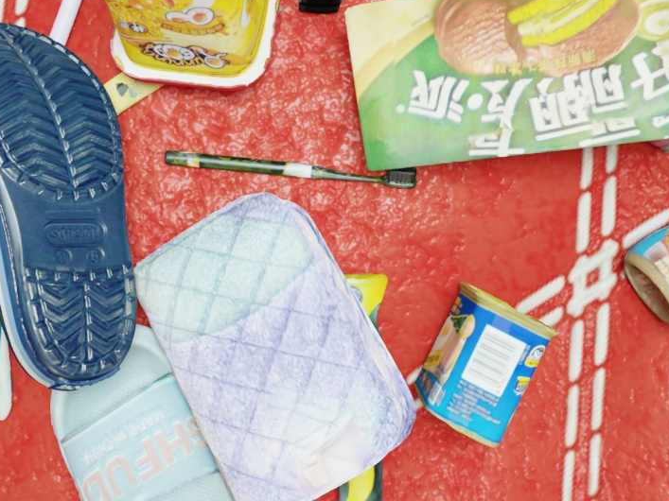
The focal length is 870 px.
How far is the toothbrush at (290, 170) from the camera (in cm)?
63.3
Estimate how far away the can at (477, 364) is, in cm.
58.0
